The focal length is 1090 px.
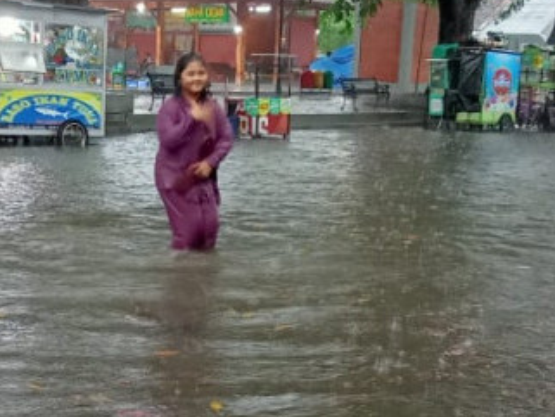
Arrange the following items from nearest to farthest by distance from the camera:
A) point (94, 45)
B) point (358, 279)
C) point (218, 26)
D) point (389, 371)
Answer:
point (389, 371) < point (358, 279) < point (94, 45) < point (218, 26)

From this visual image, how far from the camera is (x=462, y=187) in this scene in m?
14.3

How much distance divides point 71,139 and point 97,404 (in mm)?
13883

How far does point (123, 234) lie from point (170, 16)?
34.3 metres

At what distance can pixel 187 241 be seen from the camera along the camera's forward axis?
28.6 ft

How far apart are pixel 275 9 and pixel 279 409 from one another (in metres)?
36.1

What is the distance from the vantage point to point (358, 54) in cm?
4353

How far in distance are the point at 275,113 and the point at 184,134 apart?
13.6m

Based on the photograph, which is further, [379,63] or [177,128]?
[379,63]

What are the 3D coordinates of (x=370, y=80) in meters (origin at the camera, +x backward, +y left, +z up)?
(-32.30, -2.73, 3.74)

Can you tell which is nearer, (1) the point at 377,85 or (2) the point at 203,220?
(2) the point at 203,220

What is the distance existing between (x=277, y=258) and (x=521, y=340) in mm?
2678

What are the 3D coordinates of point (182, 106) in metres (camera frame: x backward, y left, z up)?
(-8.55, 0.74, 0.79)

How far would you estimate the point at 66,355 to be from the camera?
18.8 ft

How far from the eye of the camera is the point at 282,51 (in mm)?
42403

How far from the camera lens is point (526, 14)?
53.7 meters

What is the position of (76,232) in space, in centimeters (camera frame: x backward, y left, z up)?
(-948, 175, -21)

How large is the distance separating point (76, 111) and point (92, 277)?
1126 cm

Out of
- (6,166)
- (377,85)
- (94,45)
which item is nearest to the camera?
(6,166)

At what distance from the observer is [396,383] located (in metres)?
5.47

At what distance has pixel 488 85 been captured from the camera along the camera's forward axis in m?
26.8

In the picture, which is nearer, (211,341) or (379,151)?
(211,341)

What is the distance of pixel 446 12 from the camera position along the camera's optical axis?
86.6ft
